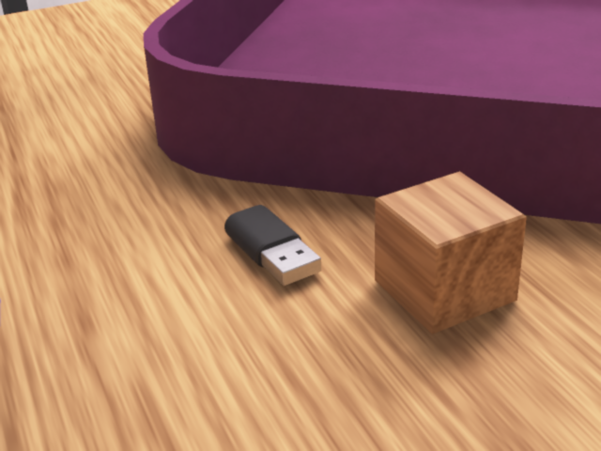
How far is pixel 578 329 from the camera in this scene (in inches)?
8.46

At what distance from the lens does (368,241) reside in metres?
0.251

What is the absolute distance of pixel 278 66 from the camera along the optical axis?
358 mm

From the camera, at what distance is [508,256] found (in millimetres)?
215

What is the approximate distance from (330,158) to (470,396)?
9.8 cm

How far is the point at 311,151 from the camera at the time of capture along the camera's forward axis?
27.1cm

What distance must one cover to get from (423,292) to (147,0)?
11.36 inches

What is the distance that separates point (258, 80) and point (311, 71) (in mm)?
91

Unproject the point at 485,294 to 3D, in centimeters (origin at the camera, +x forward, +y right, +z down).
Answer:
(21.7, 4.6, 1.7)

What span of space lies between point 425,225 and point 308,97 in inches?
2.77

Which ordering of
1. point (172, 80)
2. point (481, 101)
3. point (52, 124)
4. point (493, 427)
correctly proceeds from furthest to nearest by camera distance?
point (52, 124) > point (172, 80) > point (481, 101) > point (493, 427)

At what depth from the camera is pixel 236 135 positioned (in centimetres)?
27.6

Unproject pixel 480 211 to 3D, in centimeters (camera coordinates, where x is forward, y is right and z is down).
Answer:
(21.3, 4.3, -0.3)

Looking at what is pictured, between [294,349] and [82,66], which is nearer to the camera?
[294,349]

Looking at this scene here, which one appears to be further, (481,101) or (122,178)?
(122,178)

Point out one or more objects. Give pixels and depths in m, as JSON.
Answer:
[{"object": "plug", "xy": [272, 244], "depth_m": 0.240}]

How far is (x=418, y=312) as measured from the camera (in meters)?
0.218

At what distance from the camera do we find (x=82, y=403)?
0.200 m
